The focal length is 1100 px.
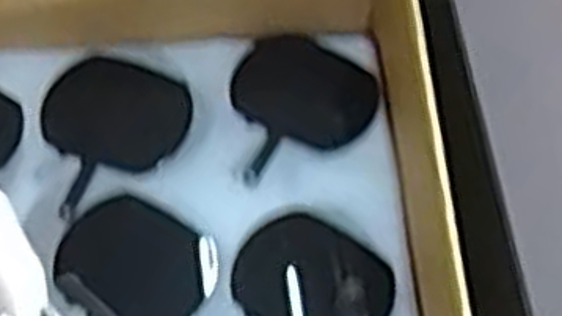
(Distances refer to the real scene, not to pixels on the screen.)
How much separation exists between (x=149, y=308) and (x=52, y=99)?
0.095 metres

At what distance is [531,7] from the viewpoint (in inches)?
15.66

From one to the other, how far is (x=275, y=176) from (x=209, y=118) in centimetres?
3.9

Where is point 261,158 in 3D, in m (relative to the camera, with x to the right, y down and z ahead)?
(-0.008, 0.000, 0.422)

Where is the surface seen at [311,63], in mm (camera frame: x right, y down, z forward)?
(12, -38, 446)

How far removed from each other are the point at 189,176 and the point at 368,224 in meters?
0.070

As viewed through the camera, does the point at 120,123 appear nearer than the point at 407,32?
No

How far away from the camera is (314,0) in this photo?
0.429 metres

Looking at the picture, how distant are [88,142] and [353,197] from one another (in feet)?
0.344

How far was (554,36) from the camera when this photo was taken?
389mm

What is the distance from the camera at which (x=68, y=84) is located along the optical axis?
0.433 m

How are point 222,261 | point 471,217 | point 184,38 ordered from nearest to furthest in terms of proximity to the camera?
point 471,217 → point 222,261 → point 184,38

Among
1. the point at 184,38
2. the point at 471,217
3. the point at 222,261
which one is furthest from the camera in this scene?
the point at 184,38

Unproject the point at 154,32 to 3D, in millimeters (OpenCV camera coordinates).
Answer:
(-51, -51, 440)

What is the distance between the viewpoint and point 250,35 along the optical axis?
17.54 inches

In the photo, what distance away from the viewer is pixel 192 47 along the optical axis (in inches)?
17.34

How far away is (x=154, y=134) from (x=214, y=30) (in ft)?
0.162

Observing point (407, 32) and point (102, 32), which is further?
point (102, 32)

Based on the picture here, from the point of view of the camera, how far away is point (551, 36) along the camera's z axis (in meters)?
0.390

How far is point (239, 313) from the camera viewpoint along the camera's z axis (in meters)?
0.394

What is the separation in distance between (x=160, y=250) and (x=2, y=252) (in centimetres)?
16.2

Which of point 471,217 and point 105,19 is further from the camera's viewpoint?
point 105,19

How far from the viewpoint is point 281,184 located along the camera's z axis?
0.413m
